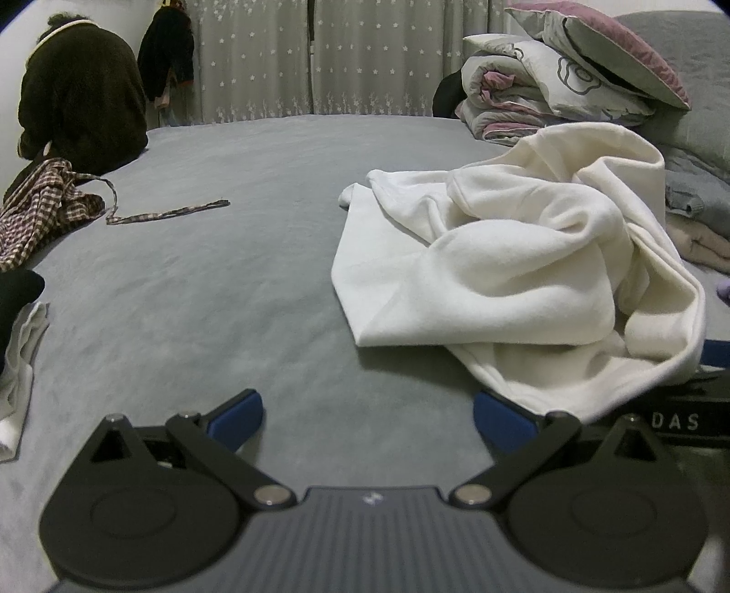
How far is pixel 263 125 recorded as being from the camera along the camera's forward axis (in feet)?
3.236

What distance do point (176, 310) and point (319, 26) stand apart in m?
2.421

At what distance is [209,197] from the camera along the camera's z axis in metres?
0.377

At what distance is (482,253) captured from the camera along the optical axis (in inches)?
5.33

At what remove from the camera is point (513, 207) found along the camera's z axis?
0.163 meters

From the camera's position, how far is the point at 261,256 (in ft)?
0.831

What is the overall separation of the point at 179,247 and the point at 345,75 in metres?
2.230

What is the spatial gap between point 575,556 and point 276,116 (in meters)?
2.541

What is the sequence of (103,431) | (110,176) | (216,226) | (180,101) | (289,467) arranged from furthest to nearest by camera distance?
(180,101)
(110,176)
(216,226)
(289,467)
(103,431)

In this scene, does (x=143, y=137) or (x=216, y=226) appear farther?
(x=143, y=137)

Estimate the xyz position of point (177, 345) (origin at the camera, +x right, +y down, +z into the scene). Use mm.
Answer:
(-112, 16, 173)

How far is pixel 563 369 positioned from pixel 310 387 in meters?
0.116

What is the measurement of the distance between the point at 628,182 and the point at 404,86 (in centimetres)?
229.6

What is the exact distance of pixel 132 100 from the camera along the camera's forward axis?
64.4 centimetres

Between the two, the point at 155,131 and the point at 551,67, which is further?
the point at 155,131

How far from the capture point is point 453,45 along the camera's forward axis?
5.596 feet

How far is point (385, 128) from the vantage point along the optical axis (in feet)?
2.821

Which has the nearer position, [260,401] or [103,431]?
[103,431]

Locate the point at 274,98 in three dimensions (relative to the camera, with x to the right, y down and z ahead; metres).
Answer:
(-0.673, -1.512, 1.936)

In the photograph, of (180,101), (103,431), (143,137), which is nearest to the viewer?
(103,431)

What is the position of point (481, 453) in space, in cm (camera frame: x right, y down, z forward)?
(4.3, 5.4, 12.3)

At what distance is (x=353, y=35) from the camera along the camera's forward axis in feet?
5.525

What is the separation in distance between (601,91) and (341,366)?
97.6 cm
